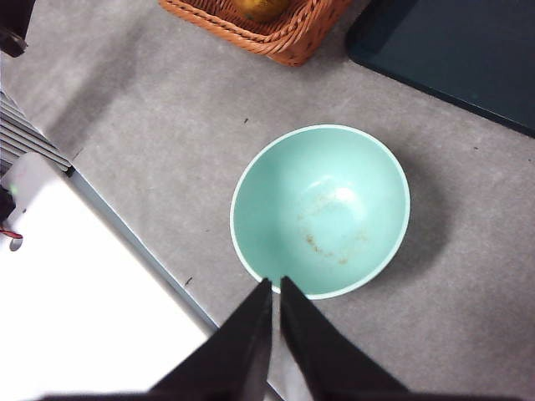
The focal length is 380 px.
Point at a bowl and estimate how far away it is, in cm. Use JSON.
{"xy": [320, 208], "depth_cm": 30.3}
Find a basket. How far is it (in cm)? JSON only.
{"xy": [288, 39], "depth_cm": 29.7}
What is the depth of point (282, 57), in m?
0.342
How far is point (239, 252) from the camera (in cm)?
26.2
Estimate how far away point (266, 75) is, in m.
0.372
